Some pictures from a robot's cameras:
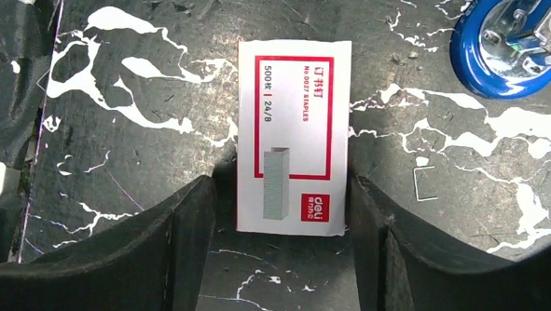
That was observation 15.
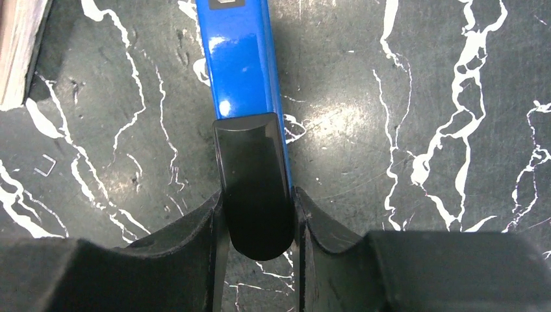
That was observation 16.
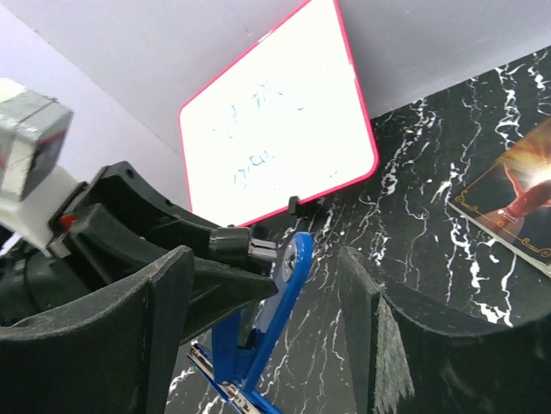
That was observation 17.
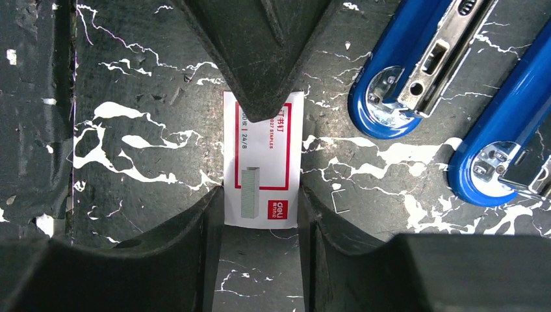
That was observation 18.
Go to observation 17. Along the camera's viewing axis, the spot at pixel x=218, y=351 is 27.5 cm out.
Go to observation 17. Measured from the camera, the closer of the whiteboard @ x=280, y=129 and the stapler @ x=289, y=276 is the stapler.
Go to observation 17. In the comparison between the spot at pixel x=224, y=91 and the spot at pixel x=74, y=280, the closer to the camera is the spot at pixel x=74, y=280.
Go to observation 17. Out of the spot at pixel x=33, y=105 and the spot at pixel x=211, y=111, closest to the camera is the spot at pixel x=33, y=105.
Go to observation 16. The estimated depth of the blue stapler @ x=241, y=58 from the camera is 11.0 cm.
